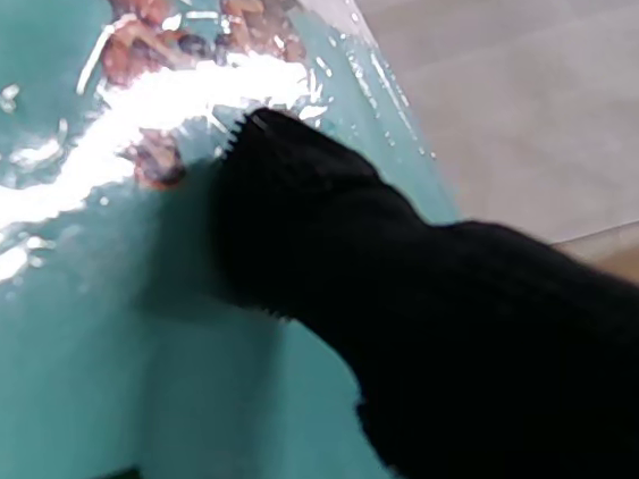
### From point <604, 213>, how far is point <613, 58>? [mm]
Looks like 131mm.

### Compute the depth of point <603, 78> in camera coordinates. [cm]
Its depth is about 56.1cm.

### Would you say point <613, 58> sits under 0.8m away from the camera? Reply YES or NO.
YES

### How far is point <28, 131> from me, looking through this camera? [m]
Depth: 0.082m.

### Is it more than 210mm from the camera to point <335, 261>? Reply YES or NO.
NO

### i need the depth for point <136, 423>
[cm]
Roughly 7.9cm.

